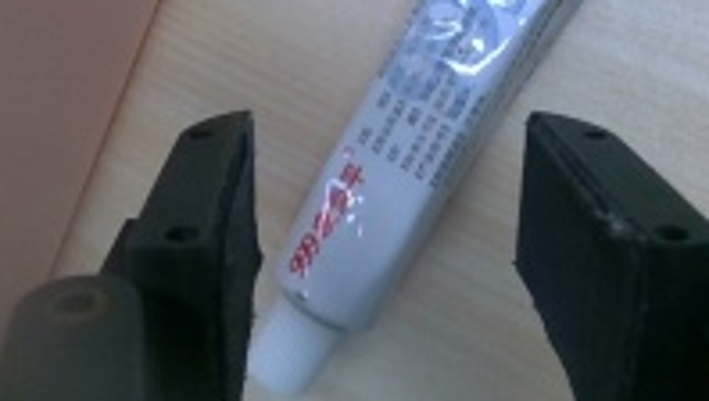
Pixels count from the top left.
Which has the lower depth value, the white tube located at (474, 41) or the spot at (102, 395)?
The spot at (102, 395) sits closer.

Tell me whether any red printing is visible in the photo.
Yes, there is red printing visible.

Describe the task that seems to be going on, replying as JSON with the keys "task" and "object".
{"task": "positioning the gripper around an object, apparently to grasp it", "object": "white tube with a cap"}

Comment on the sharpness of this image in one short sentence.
The image is somewhat blurry and low in resolution, so the small print is hard to read.

